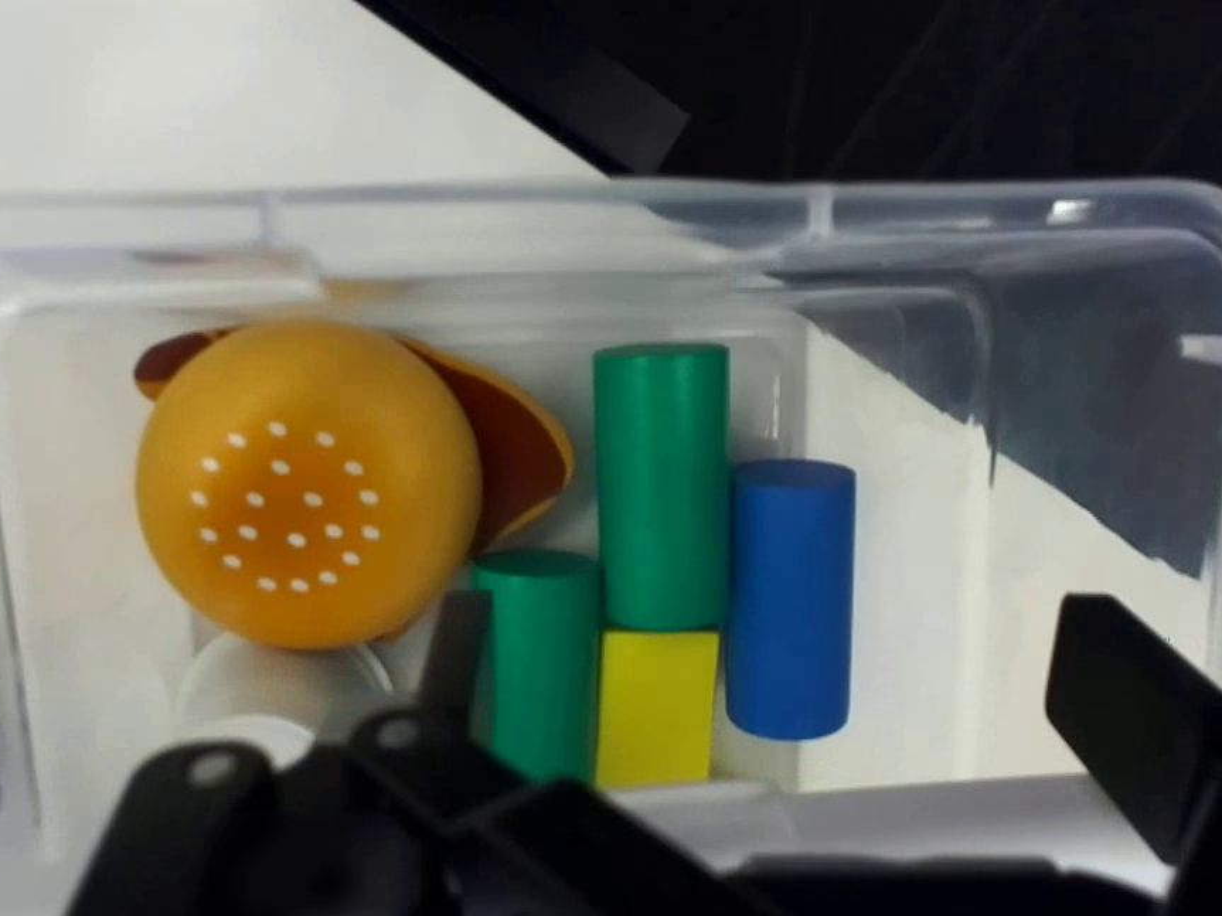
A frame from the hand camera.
After turning the image a quarter turn clockwise, would the blue cylinder near (789,603) sit below or above the toy burger bun near (312,483)?
Options: below | above
Answer: below
A person stands in front of the camera, facing it. Which of their hands, right or left, is nearer to the toy burger bun near (312,483)?
Options: right | left
Answer: right
